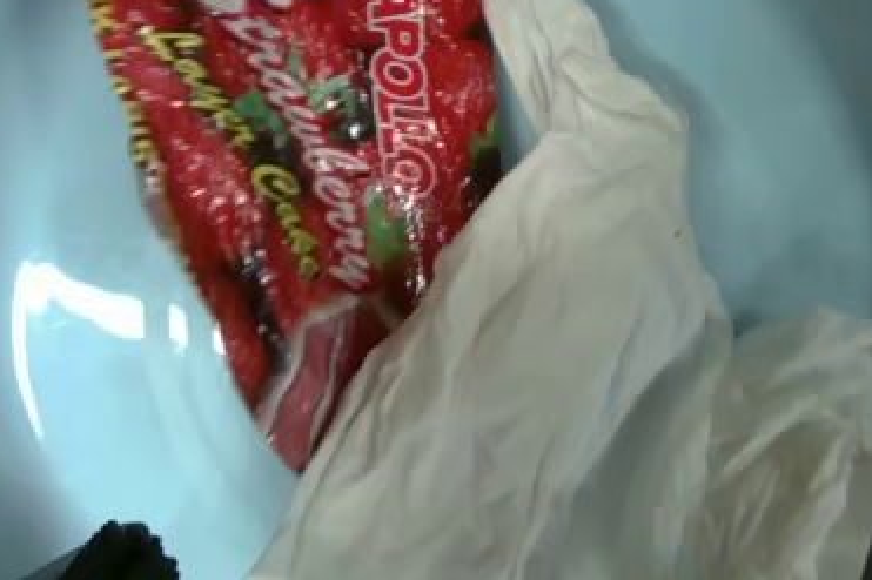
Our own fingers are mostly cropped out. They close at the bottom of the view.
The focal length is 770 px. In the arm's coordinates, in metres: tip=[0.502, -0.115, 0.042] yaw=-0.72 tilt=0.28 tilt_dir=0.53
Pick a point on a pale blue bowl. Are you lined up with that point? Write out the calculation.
Pale blue bowl: pixel (38, 412)
Spot straight below the gripper: (503, 512)
Offset right in the image ≈ -0.078 m
Offset up in the image ≈ 0.005 m
Image right, in the arm's axes = (cos(yaw), sin(yaw)) = (cos(-0.72), sin(-0.72)) = (0.752, -0.659)
Image up, in the arm's axes = (-sin(yaw), cos(yaw)) = (0.659, 0.752)
Move = offset right * image right + offset up * image up = -0.078 * (0.752, -0.659) + 0.005 * (0.659, 0.752) = (-0.055, 0.055) m
Target = tip + move = (0.502, -0.115) + (-0.055, 0.055) = (0.447, -0.060) m
Length of the move = sqrt((-0.055)^2 + 0.055^2) = 0.078 m
Lined up (within 0.02 m)? 0.078 >= 0.02, so no
